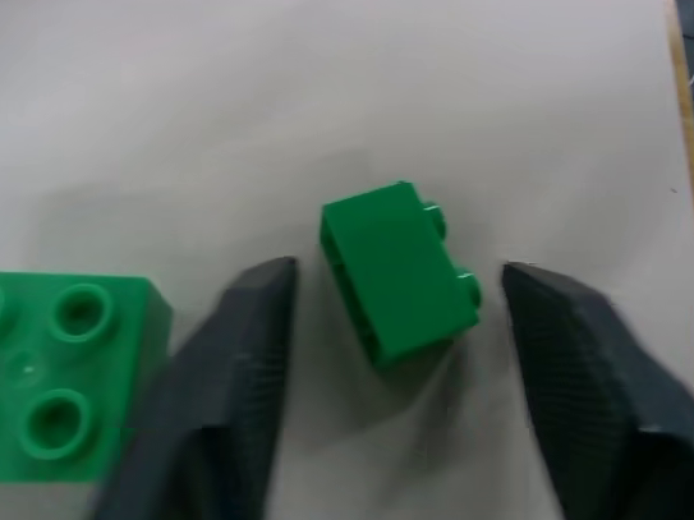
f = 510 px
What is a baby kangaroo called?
A joey
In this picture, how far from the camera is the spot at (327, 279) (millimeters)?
around 107 mm
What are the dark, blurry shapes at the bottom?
They look like the two fingers of the gripper.
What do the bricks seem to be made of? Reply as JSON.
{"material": "plastic"}
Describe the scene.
A small green toy brick lies on its side on a pale surface, between two dark, blurry gripper fingers. Part of another green brick, with round hollow studs facing up, shows at the left edge. A strip of light brown edging is visible at the upper right.
